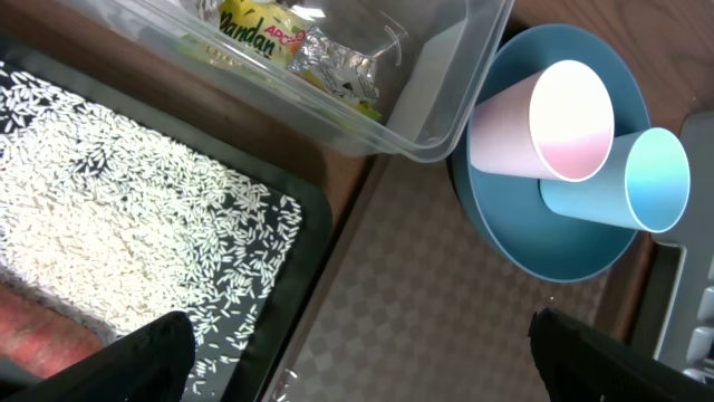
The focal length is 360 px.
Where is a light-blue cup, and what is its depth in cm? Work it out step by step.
Position in the image: (653, 171)
Edge pixels: (608, 224), (624, 135)
Apparent size = √((624 − 608)² + (224 − 135)²) = 90 px
Actual size ≈ 6.7 cm
Depth = focal length × actual size / apparent size = 360 × 6.7 / 90 = 26.8 cm
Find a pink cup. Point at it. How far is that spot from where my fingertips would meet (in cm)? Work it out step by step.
Where the fingertips would meet: at (356, 330), depth ≈ 9.5 cm
Pink cup: at (527, 132), depth ≈ 22.8 cm
Forward = object depth − fingertip depth = 22.8 − 9.5 = 13.3 cm
Right of the fingertips ≈ 10.6 cm
Down from the fingertips ≈ -7.7 cm
Total distance = √(forward² + right² + down²) = √(13.3² + 10.6² + (-7.7)²) = 18.7 cm
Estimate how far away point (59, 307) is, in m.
0.202
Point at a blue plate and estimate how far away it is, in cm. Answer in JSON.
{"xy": [561, 247], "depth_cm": 31.8}
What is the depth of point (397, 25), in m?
0.281
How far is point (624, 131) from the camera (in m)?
0.330
